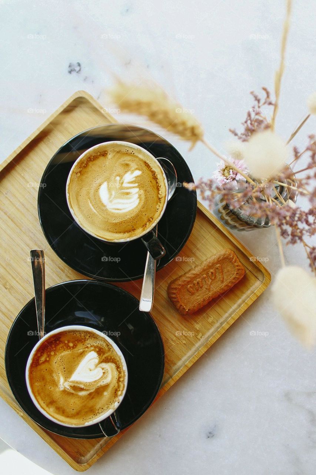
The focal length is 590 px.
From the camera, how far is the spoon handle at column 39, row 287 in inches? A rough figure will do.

18 inches

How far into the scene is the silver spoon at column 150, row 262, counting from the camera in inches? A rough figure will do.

18 inches

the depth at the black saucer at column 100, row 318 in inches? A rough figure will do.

18 inches

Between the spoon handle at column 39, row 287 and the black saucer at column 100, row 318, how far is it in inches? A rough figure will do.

2 inches

